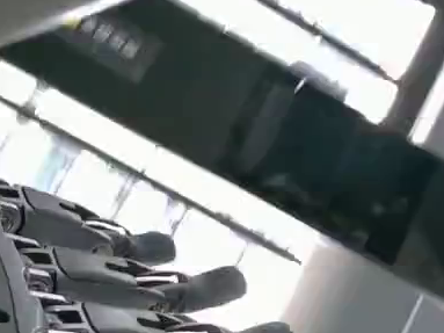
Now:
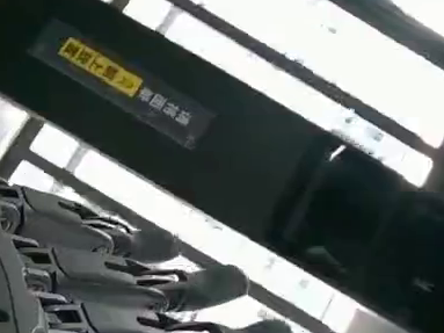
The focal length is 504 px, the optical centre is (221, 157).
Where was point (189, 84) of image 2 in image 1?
[137, 13]
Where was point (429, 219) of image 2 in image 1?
[378, 147]
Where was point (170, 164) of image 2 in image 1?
[120, 97]
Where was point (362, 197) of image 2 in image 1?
[313, 127]
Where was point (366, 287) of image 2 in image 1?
[323, 214]
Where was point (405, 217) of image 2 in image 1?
[354, 146]
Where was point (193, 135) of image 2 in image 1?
[140, 67]
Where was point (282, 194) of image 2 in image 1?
[233, 125]
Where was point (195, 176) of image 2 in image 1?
[145, 109]
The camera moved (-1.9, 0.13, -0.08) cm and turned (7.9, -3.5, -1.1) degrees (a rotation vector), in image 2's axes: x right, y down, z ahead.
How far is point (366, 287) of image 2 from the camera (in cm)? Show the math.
Same point in image 1: (323, 214)
Lens distortion: small
With the camera's turn undone = (323, 214) rotated by (-7.9, 3.5, 1.1) degrees = (357, 290)
Parallax in x = 357 - 366 = -9 px, too small to triangulate
Depth: about 52.6 cm
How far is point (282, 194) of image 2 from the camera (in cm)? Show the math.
Same point in image 1: (233, 125)
Lens distortion: small
With the camera's turn undone = (233, 125) rotated by (-7.9, 3.5, 1.1) degrees = (264, 195)
Parallax in x = 264 - 282 = -18 px
Pixels from centre = 264 - 221 = 43 px
Depth = (focal length * move right - pixels from centre * move ahead) / parallax = (504 * (-1.9) - 43 * (-0.08)) / (-18) = (-957.6 - (-3.44)) / (-18) = -954.16 / (-18) = 53.0 cm
